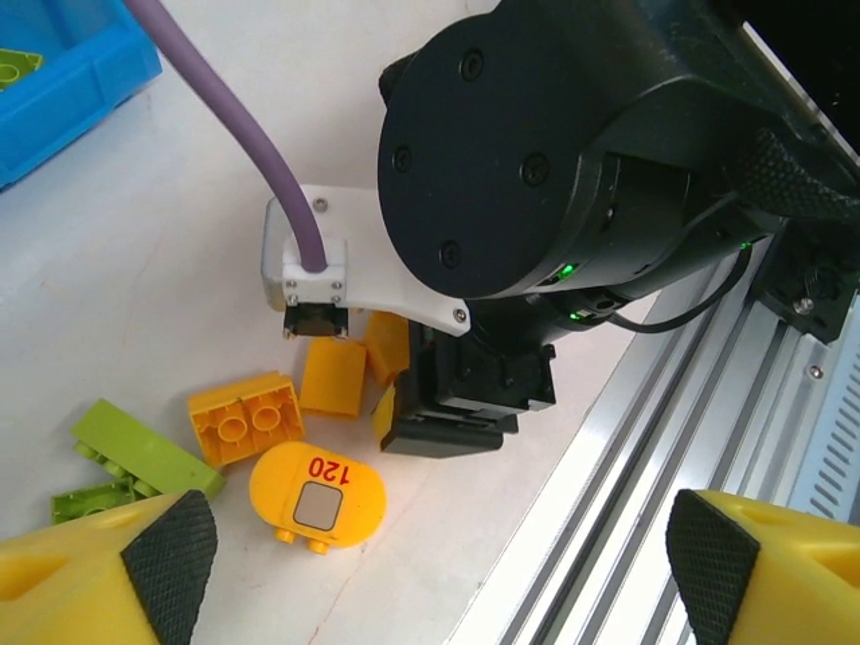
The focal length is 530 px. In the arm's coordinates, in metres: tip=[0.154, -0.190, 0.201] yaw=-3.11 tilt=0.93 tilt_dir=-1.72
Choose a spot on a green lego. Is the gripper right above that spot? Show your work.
Green lego: pixel (114, 440)
Going straight down, the gripper lands at: (352, 558)
Gap right in the image ≈ -0.109 m
Gap up in the image ≈ 0.045 m
Image right, in the arm's axes = (cos(yaw), sin(yaw)) = (cos(-3.11), sin(-3.11)) = (-1.000, -0.032)
Image up, in the arm's axes = (-sin(yaw), cos(yaw)) = (0.032, -1.000)
Move = gap right * image right + gap up * image up = -0.109 * (-1.000, -0.032) + 0.045 * (0.032, -1.000) = (0.110, -0.042) m
Goal = tip + move = (0.154, -0.190) + (0.110, -0.042) = (0.264, -0.232) m
Distance to move = sqrt(0.110^2 + (-0.042)^2) = 0.118 m
Lined up (within 0.02 m)? 0.118 >= 0.02, so no
